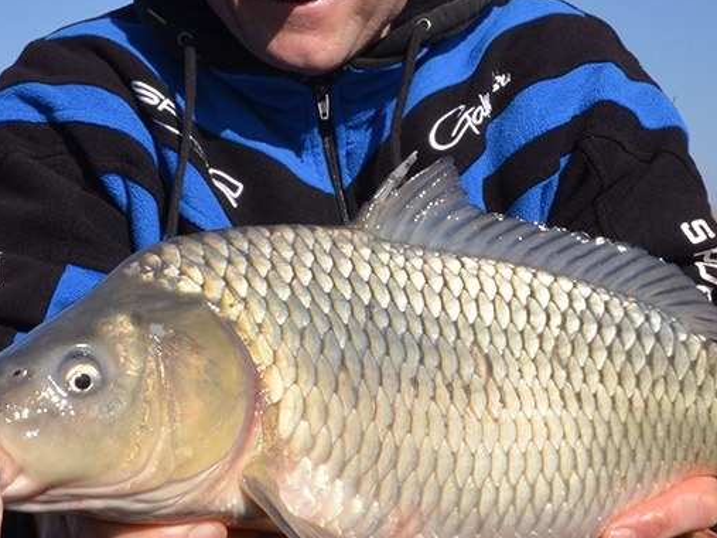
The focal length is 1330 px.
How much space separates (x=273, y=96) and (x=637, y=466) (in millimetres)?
917

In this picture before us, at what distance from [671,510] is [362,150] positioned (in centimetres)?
85

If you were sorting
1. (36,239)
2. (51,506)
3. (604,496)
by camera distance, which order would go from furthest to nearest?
1. (36,239)
2. (604,496)
3. (51,506)

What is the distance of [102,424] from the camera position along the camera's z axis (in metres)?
1.24

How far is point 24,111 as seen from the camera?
2024 mm

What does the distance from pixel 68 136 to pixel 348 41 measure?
463 millimetres

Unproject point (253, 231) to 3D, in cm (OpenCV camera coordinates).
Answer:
(-11, -4, 142)

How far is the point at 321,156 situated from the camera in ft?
7.06

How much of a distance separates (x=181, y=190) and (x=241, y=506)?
776 mm

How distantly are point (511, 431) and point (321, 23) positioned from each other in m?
0.87

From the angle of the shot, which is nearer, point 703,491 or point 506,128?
point 703,491

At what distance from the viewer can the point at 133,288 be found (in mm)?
1337

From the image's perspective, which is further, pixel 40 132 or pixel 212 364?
pixel 40 132

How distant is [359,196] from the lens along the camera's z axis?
2156 mm

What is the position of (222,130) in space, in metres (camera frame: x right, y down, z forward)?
(-0.22, -0.22, 2.13)

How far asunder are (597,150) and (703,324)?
1.54 ft

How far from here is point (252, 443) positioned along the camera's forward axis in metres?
1.32

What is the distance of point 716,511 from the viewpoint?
160 cm

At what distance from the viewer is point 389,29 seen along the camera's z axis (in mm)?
2163

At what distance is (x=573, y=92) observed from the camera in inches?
82.1

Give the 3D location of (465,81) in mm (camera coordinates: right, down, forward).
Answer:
(173, -304, 2145)

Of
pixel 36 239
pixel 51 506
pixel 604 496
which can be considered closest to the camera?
pixel 51 506

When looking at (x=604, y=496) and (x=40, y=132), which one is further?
(x=40, y=132)
